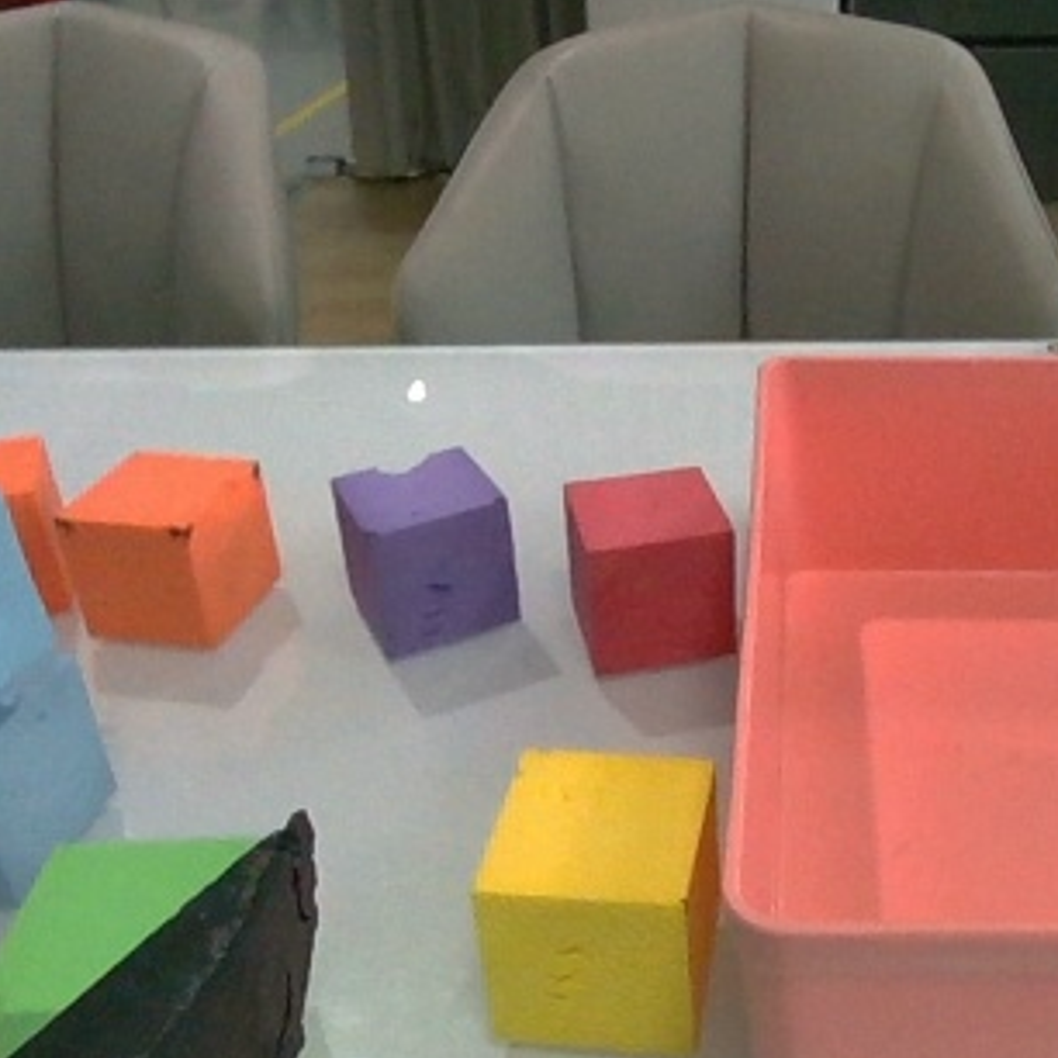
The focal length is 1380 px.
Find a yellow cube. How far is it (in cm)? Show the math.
Pixel: (596, 883)
Edges: (586, 1047), (605, 753)
Apparent size = √((605 − 586)² + (1047 − 753)²) = 295 px
Physical size ≈ 8.5 cm
Distance = focal length × physical size ÷ apparent size = 1380 × 8.5 ÷ 295 = 39.8 cm
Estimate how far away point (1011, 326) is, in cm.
99.6
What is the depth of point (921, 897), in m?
0.46
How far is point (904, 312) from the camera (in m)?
1.06
